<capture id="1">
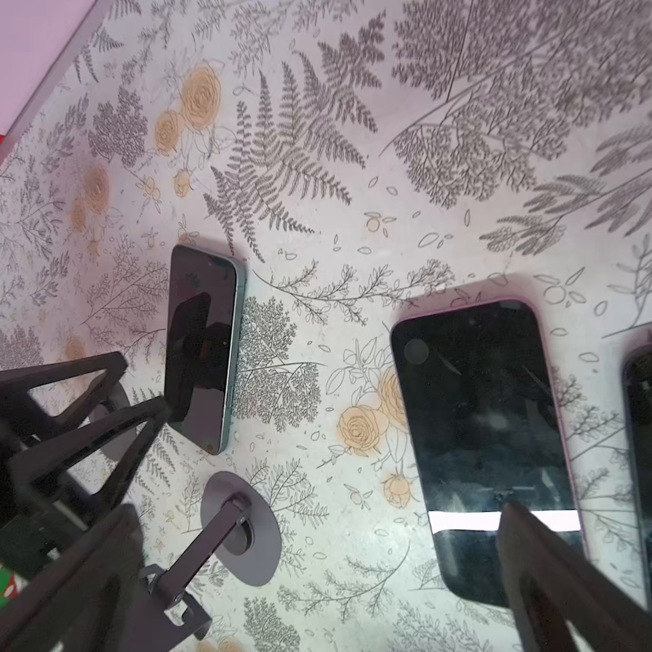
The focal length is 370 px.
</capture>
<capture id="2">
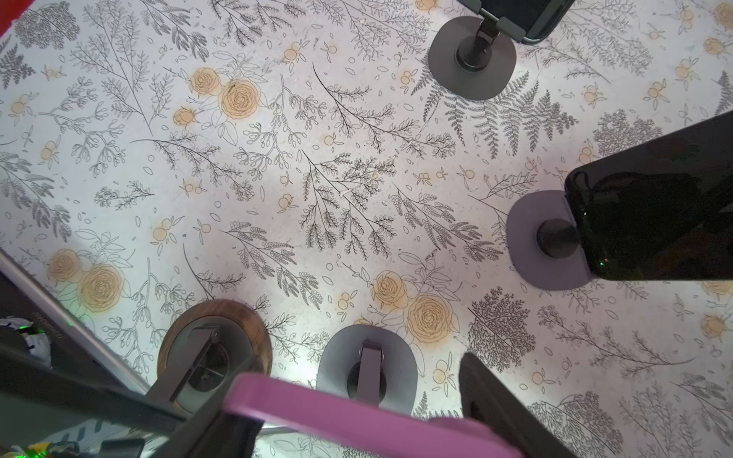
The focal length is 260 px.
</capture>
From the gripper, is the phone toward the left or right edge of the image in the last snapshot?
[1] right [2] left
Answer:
[1] right
